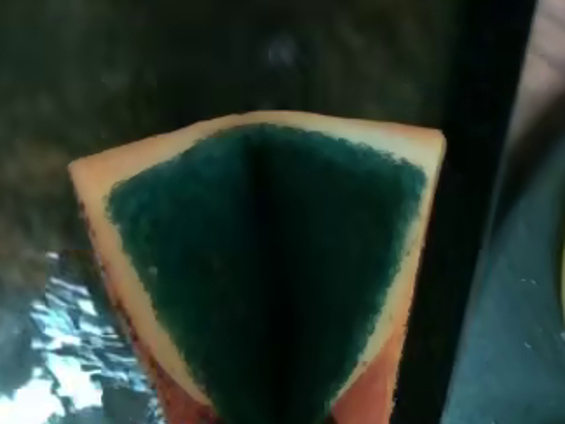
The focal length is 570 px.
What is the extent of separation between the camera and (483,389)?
0.230 metres

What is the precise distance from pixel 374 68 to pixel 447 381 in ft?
0.373

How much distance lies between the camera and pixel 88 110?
186 millimetres

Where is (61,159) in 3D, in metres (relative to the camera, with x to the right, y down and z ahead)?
(-0.073, -0.017, 0.186)

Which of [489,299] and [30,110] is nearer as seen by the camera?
[30,110]

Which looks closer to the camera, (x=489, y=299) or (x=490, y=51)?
(x=490, y=51)

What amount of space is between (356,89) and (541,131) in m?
0.078

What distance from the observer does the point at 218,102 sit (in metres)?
0.195

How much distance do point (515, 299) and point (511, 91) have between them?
90 mm

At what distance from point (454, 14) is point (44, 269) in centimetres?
16.9

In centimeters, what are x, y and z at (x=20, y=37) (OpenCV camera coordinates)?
(-8.3, -5.5, 17.9)

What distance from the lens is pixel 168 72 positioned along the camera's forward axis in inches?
7.48

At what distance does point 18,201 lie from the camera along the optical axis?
0.185m

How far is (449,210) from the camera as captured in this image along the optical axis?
0.662 feet

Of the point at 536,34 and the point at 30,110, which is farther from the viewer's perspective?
the point at 536,34

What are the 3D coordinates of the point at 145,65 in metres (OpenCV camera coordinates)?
(-0.045, -0.048, 0.188)

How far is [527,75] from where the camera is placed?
0.220 m

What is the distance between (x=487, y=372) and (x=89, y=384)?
0.508ft

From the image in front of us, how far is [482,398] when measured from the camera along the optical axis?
0.230m

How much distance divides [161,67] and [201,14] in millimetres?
22

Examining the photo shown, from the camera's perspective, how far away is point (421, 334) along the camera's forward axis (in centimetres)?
20.9
